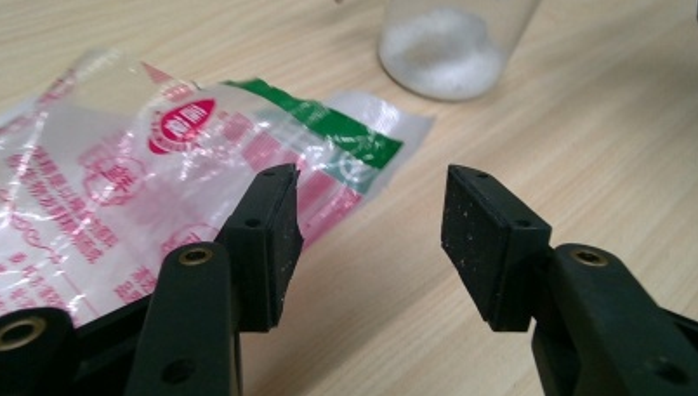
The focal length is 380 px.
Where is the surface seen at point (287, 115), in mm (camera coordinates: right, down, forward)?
(-22, -30, 135)

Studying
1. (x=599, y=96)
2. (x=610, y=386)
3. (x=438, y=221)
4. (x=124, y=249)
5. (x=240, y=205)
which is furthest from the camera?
(x=599, y=96)

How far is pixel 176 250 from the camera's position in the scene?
2.83 inches

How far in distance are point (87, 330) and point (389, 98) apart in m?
0.187

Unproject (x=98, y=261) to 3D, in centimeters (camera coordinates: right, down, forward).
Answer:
(-7.7, 1.9, 11.4)

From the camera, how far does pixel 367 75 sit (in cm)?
22.6

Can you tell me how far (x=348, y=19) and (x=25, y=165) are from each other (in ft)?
0.678

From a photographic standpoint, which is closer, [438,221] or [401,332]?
[401,332]

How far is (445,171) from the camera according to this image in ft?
0.631

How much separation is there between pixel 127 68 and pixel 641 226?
24.2 centimetres

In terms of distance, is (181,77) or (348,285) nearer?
(348,285)

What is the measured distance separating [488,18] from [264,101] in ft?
0.404

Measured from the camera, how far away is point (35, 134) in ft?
0.382

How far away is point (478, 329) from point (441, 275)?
2.5 centimetres

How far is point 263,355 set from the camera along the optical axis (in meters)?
0.137

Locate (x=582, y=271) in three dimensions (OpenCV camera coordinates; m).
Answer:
(0.041, 0.013, 0.067)

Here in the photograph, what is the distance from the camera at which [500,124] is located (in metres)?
0.215

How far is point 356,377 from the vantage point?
0.136 m

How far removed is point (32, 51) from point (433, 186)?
234 mm

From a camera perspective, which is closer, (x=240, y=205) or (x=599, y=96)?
(x=240, y=205)

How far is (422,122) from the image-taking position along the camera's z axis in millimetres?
122

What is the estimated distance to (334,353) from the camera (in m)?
0.140

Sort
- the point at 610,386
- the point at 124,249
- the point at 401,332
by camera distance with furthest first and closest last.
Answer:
the point at 401,332, the point at 124,249, the point at 610,386
